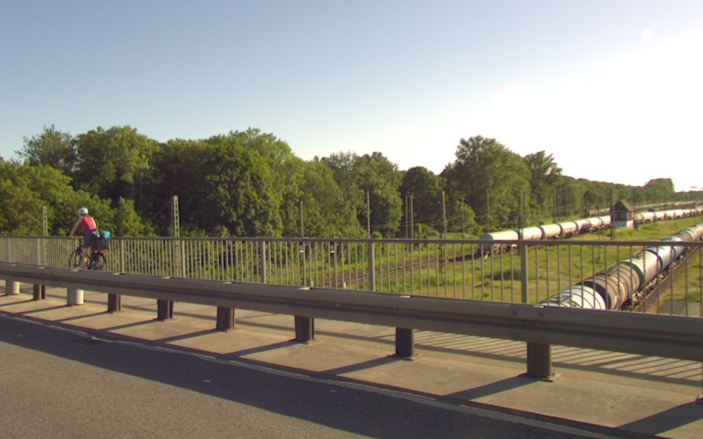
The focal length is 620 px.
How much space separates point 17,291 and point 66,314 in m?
3.36

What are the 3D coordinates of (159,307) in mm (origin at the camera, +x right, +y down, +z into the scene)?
(-3260, 1450, 10090)

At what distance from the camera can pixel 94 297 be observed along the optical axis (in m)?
11.3

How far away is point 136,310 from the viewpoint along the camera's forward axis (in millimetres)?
9813

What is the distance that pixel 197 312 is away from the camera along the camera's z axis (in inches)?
369

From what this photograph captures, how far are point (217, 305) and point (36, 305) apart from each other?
16.6 ft

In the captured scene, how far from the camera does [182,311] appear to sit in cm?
959

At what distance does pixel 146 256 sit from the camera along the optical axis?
43.6ft

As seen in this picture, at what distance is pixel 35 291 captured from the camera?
12.6 meters

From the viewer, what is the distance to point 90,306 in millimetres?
10261

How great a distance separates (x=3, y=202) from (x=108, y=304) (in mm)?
71734

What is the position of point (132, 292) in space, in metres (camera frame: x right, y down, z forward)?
(-3.21, 1.05, 8.68)

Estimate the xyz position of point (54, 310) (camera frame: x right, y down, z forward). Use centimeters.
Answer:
(-515, 155, 1009)

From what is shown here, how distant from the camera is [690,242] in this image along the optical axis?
25.2 feet

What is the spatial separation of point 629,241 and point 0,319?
938 cm

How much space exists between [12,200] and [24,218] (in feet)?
10.6

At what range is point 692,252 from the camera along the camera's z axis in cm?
776

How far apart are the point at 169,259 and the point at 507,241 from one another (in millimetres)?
7299
